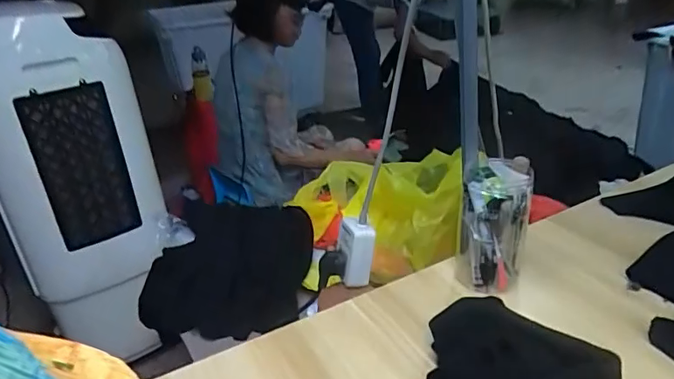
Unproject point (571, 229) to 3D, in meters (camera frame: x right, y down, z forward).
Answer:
(0.346, 0.059, 0.742)

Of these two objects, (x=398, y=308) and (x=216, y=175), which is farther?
(x=216, y=175)

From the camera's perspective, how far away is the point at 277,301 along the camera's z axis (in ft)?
2.97

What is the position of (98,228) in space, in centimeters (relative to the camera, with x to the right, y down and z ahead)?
(-58.0, 9.4, 121.9)

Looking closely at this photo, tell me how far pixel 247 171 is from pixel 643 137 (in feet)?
5.93

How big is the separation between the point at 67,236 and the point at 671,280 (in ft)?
3.89

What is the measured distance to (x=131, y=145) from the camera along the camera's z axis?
1.20 metres

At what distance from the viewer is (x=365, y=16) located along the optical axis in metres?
2.65

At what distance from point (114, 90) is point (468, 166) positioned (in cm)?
87.6

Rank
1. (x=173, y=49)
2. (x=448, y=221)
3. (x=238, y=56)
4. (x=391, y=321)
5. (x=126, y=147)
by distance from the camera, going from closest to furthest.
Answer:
(x=391, y=321), (x=448, y=221), (x=126, y=147), (x=238, y=56), (x=173, y=49)

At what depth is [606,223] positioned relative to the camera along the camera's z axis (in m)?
0.74

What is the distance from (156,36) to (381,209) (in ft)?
6.51

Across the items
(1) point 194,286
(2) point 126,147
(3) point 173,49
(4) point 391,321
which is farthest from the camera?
(3) point 173,49

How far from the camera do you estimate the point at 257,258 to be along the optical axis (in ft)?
3.07

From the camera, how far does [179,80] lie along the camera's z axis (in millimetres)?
2279

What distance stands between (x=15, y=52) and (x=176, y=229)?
527mm

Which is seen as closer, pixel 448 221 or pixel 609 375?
pixel 609 375

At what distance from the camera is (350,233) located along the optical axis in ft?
2.29

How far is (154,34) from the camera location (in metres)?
2.54

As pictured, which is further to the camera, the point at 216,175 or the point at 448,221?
the point at 216,175

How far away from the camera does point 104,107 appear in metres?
1.15

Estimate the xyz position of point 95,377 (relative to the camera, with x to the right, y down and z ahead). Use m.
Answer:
(-0.106, 0.083, 0.221)

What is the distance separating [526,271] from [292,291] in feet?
1.36
